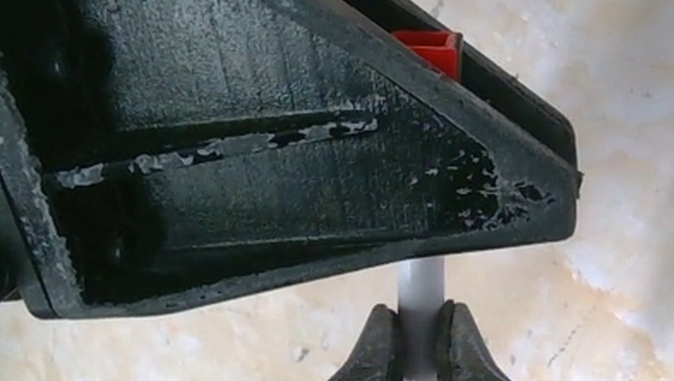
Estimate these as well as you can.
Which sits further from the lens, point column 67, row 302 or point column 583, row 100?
point column 583, row 100
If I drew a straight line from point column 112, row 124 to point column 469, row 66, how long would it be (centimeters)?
5.8
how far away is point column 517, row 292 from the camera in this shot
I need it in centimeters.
24.3
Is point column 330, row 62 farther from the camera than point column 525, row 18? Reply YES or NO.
NO
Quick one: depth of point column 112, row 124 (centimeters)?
11.9
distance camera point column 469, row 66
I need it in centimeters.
12.6
